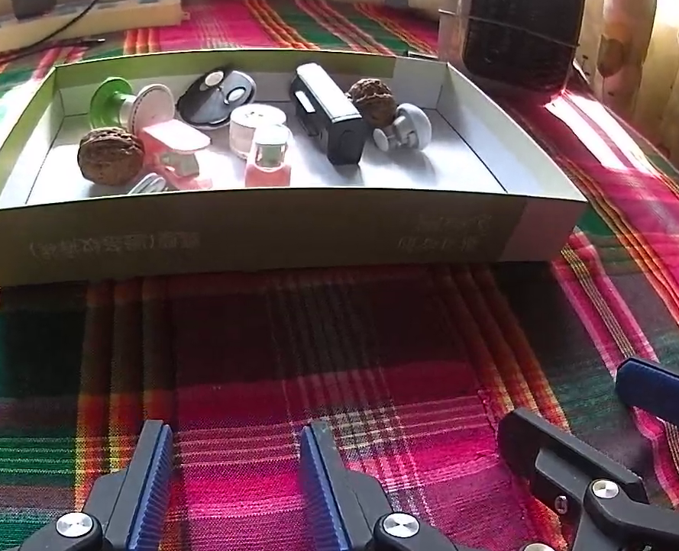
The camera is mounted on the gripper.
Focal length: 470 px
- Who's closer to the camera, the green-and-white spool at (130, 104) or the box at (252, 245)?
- The box
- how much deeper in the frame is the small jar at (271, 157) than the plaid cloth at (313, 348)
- 0.037 m
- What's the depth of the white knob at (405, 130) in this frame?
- 0.236 m
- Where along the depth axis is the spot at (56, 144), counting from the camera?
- 0.208 m
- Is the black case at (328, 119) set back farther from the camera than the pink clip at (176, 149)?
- Yes
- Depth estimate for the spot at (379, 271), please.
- 0.179 m
